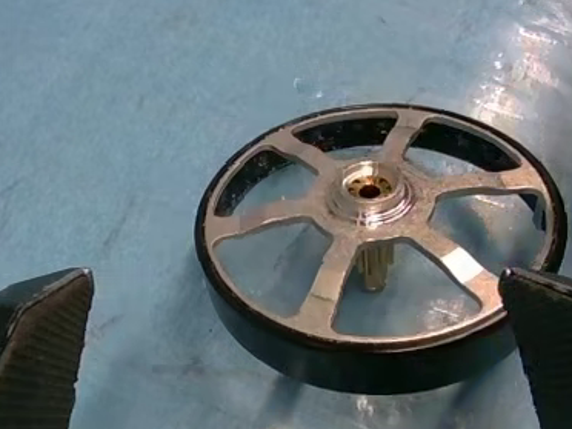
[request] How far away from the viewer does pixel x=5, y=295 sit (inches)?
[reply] 3.1
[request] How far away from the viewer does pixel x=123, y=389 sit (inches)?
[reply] 5.6
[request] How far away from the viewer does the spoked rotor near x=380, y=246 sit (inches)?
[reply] 5.2
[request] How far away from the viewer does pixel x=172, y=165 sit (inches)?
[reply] 7.0
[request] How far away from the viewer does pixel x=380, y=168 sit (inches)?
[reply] 5.6
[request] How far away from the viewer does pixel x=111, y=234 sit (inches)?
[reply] 6.5
